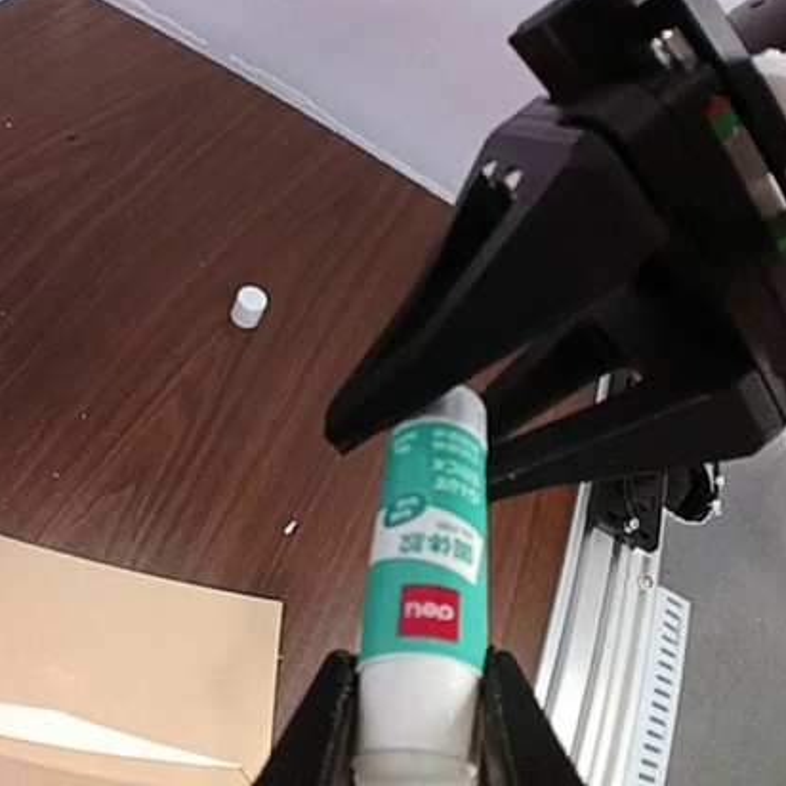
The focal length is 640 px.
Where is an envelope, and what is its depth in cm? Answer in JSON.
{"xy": [16, 662], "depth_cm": 24.7}
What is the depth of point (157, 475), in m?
0.34
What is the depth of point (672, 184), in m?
0.09
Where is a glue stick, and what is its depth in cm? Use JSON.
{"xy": [426, 596], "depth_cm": 8.8}
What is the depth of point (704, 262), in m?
0.09
